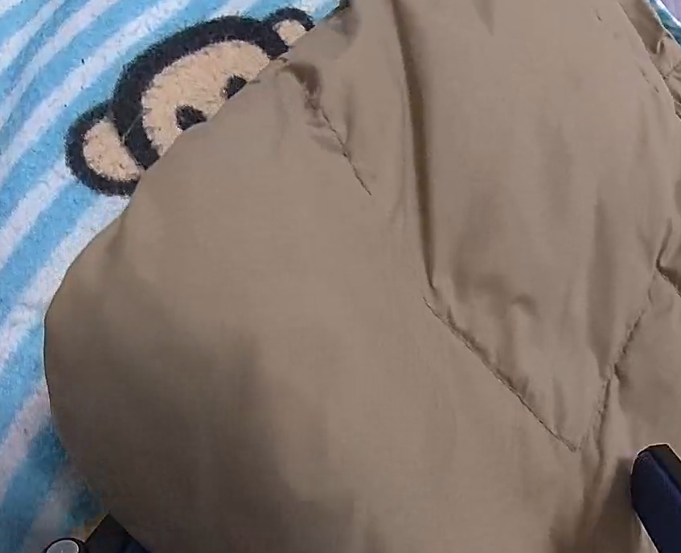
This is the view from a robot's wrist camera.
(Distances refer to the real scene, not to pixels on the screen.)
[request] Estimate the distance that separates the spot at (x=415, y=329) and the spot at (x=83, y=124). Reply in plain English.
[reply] Looks like 10 centimetres.
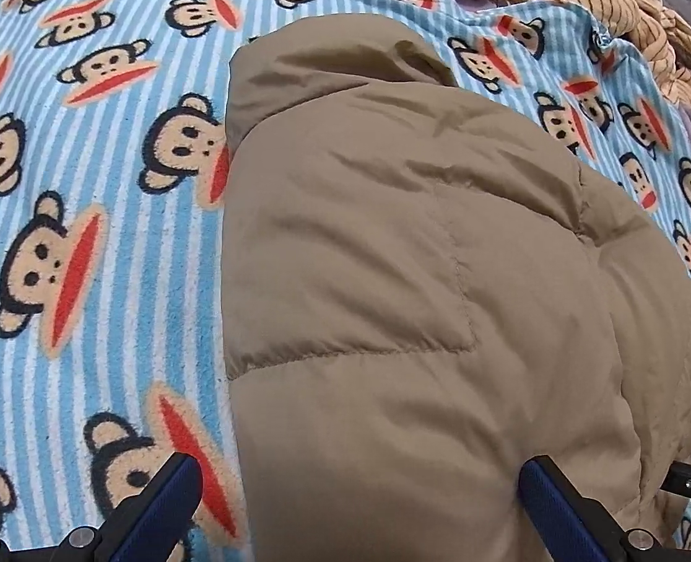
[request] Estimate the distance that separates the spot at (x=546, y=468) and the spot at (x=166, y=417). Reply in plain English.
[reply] Looks like 16 centimetres.
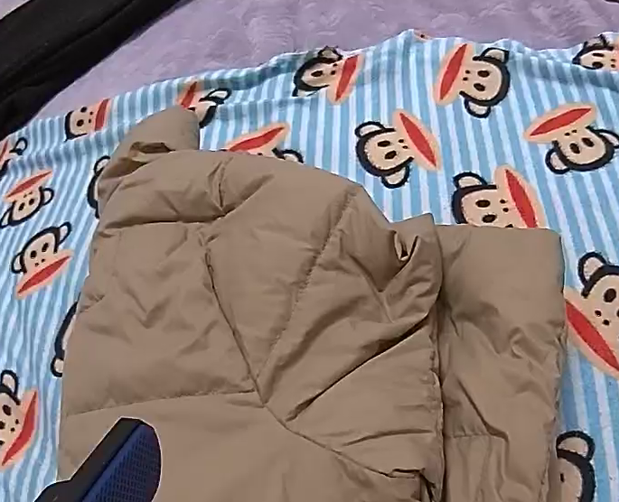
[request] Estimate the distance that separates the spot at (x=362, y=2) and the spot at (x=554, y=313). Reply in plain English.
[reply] Looks like 49 centimetres.
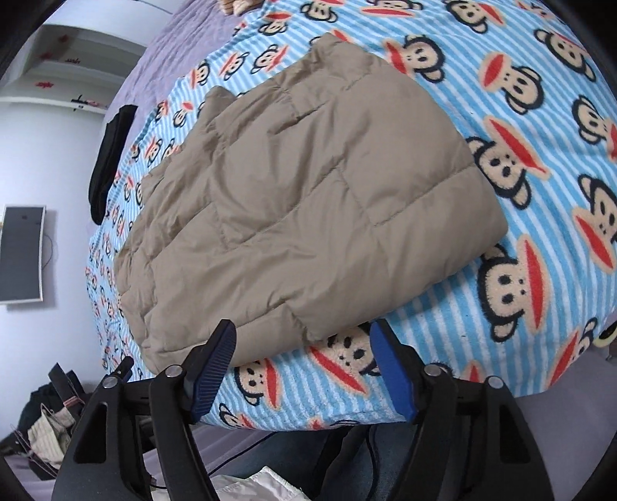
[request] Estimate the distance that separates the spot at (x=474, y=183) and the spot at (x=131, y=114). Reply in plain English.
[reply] Looks like 99 centimetres.
